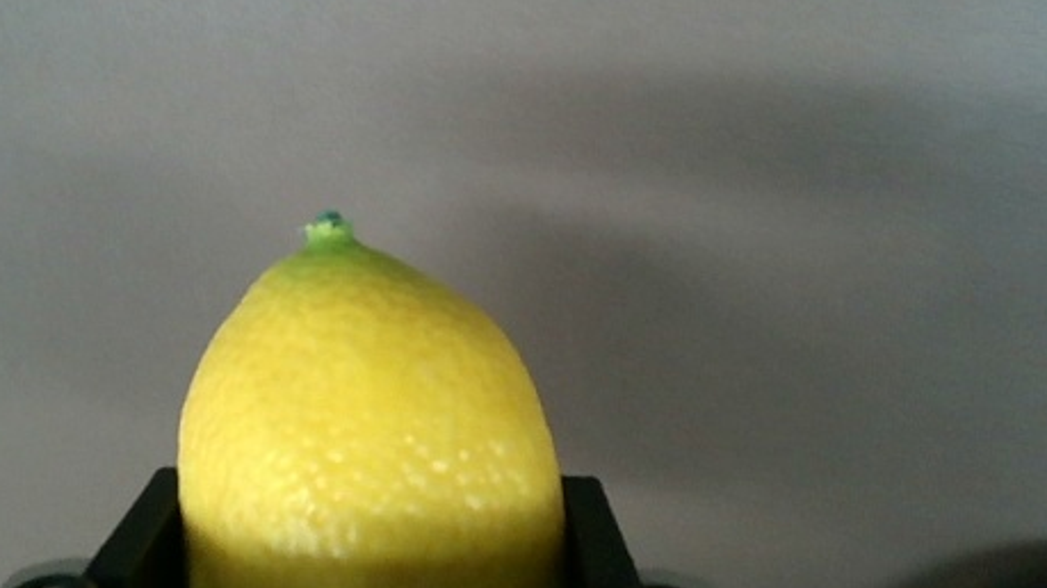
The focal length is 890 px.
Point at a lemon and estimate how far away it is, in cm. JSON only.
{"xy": [372, 491], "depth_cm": 11.8}
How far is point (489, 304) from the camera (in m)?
0.284
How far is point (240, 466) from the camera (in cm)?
12.4
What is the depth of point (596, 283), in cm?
28.0
